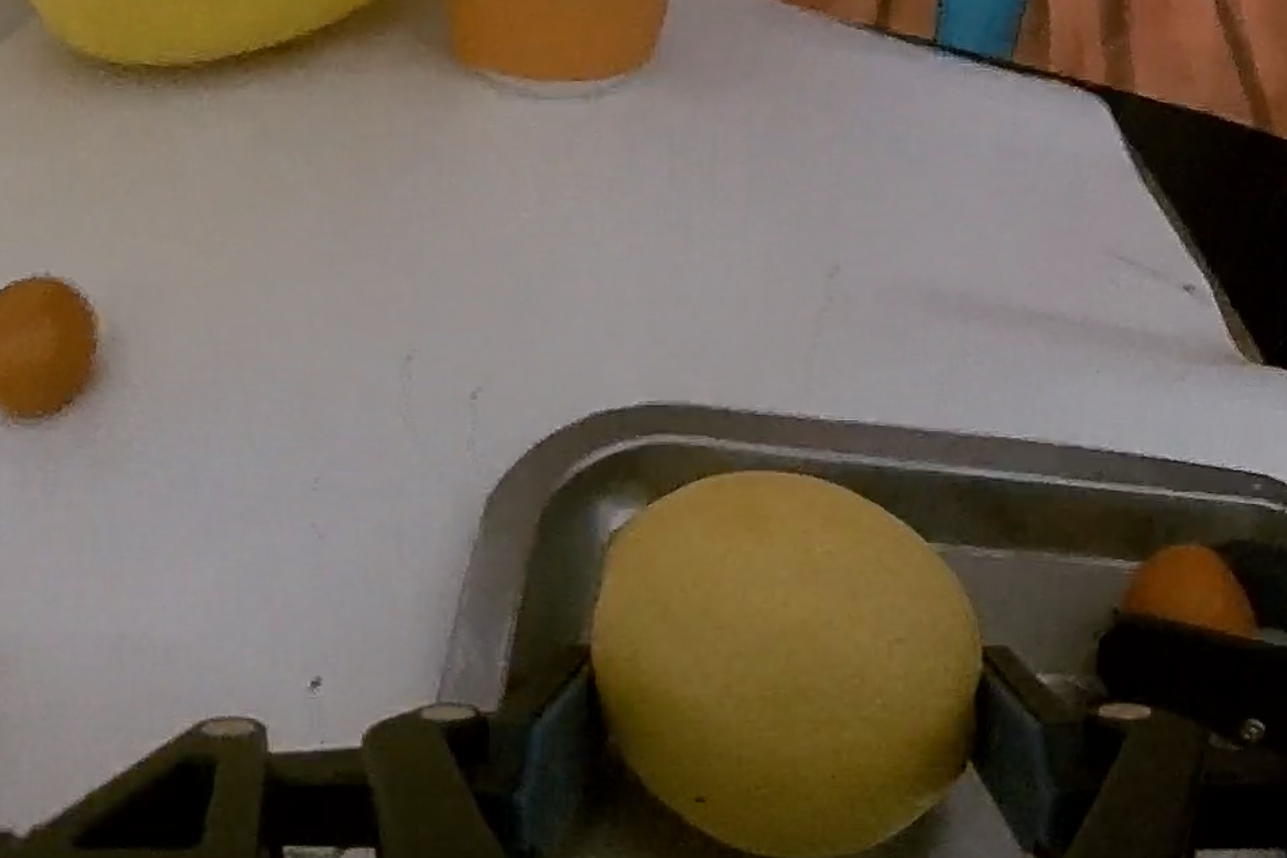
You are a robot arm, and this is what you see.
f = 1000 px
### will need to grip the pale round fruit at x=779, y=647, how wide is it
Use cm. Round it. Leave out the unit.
5

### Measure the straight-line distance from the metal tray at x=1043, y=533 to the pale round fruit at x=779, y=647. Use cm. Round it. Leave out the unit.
11

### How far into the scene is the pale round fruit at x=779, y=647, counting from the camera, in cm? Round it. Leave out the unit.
12

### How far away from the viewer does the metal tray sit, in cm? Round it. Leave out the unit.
22

